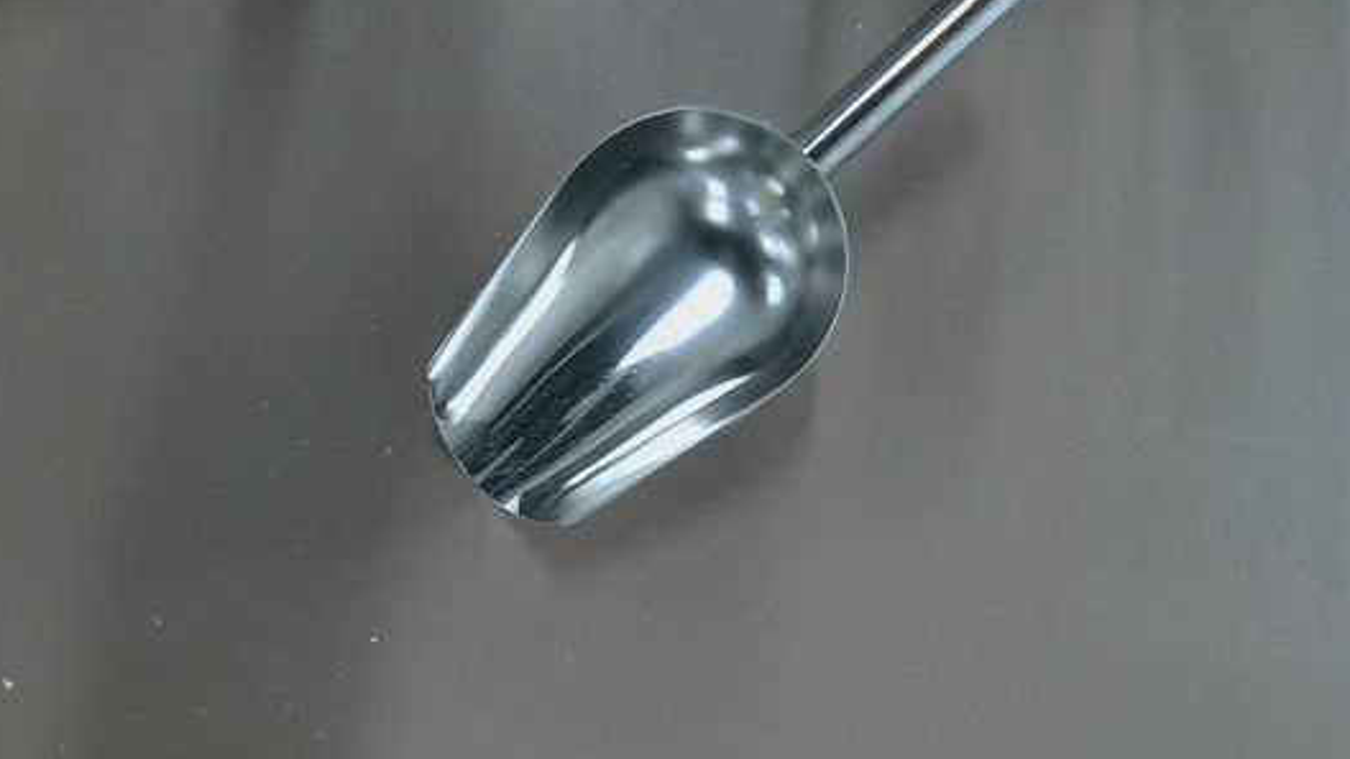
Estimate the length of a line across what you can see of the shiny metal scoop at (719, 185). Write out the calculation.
Real span ≈ 8.4 cm
Edges: (650, 115), (839, 305)
Span in pixels = sqrt((839 - 650)^2 + (305 - 115)^2) = 268 px
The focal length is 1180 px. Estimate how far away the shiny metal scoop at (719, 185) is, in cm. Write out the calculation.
Distance = focal length * real span / span in pixels = 1180 * 8.4 / 268 = 37.0 cm
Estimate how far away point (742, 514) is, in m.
0.402
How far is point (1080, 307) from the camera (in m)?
0.416
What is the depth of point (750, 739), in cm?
39.6
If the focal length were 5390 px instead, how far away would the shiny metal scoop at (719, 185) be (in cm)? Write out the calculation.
Distance = focal length * real span / span in pixels = 5390 * 8.4 / 268 = 168.9 cm
